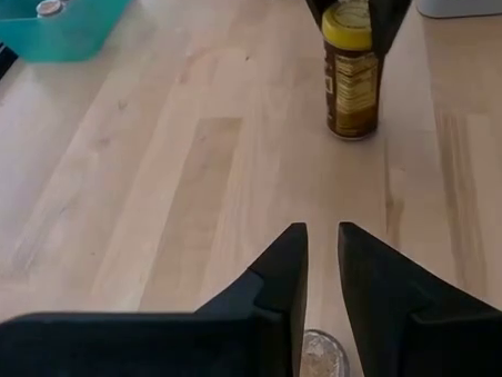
1. Does the end effector need a leftward or rightward shift to align with the yellow-lidded jar at (352, 68)?
right
2. How far must you still advance to be level with the yellow-lidded jar at (352, 68)? I need it in centimeters. Just the number.
18.3
3. How far should the fingers shift up or down, in the wrist frame, to be in line with the yellow-lidded jar at (352, 68)? I need it in centimeters.
up by 4.2
